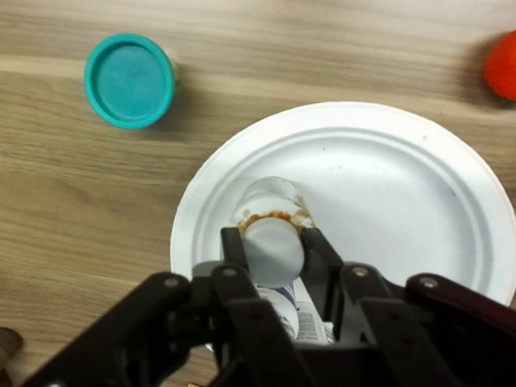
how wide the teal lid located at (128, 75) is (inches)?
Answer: About 2.0 inches across.
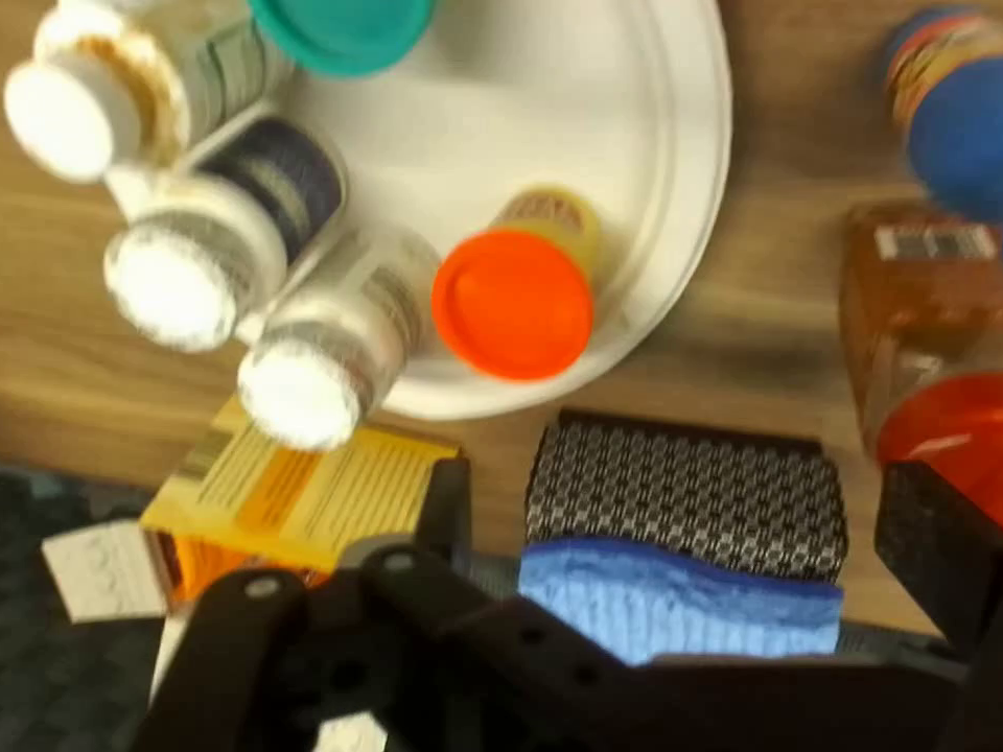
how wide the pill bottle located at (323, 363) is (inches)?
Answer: About 1.7 inches across.
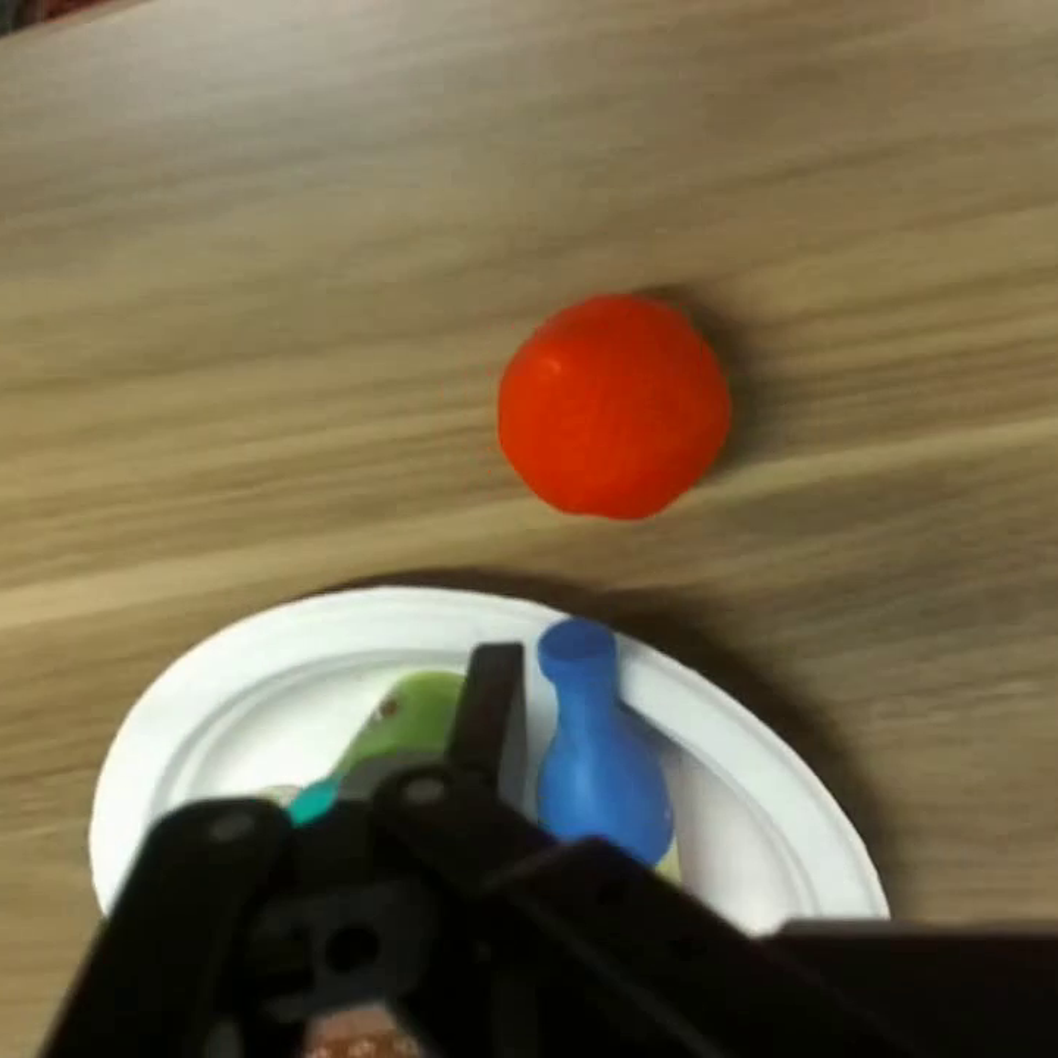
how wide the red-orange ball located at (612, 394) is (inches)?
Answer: About 1.7 inches across.
